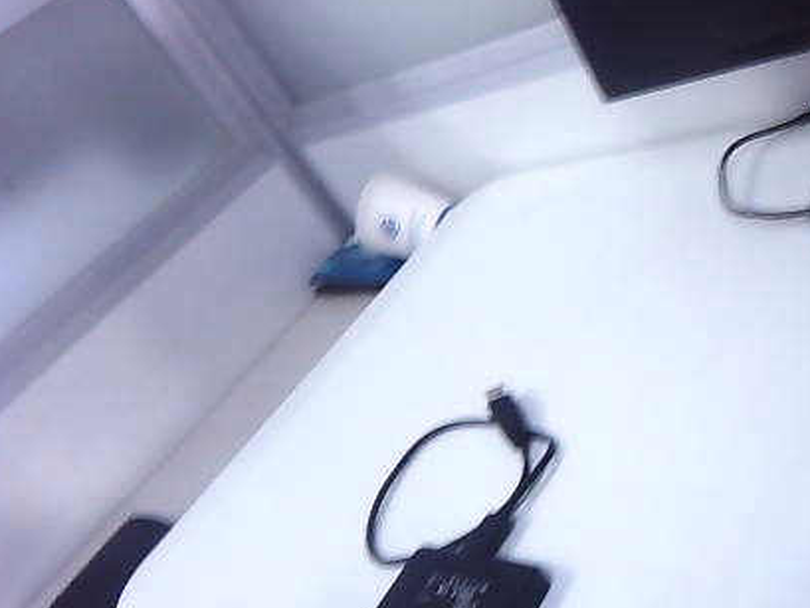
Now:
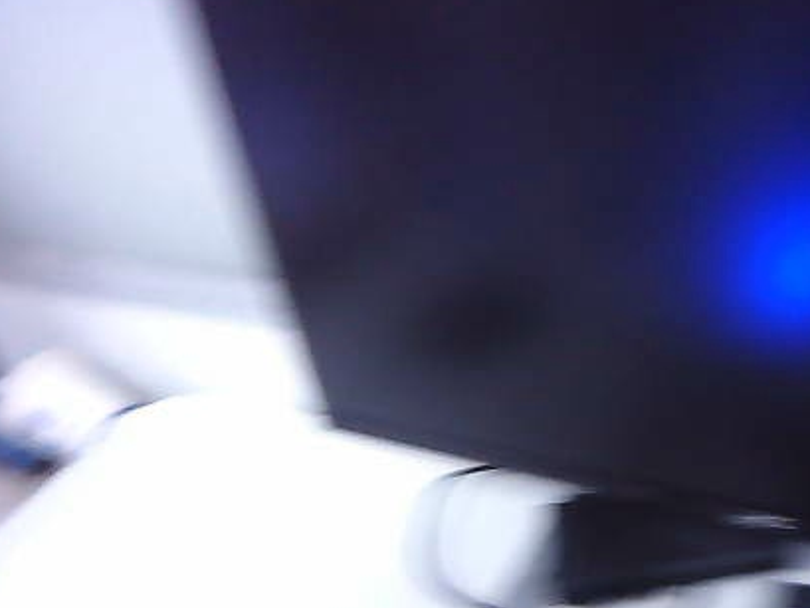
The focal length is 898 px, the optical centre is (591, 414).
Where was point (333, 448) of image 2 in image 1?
[628, 165]
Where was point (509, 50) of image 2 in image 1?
out of view
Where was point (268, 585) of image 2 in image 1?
[591, 267]
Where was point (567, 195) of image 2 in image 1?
out of view
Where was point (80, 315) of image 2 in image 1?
[398, 135]
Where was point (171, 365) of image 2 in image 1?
[478, 153]
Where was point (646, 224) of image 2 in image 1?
out of view
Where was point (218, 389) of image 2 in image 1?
[521, 161]
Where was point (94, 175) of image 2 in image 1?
out of view
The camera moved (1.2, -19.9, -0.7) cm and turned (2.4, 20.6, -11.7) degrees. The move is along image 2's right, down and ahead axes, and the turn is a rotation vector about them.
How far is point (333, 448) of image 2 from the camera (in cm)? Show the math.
In image 1: (628, 165)
Lens distortion: small
With the camera's turn undone = (628, 165) rotated by (-2.4, -20.6, 11.7) degrees = (348, 175)
Disparity in y = 175 - 448 = -273 px
Pixels from centre = 175 - 414 = -239 px
Depth = (focal length * move down - pixels from centre * move ahead) / disparity = (898 * (-19.9) - (-239) * (-0.7)) / (-273) = (-17870.2 - 167.3) / (-273) = -18037.5 / (-273) = 66.1 cm
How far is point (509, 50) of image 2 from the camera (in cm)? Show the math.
In image 1: out of view, so can't triangulate
Estimated depth ≈ 34.5 cm
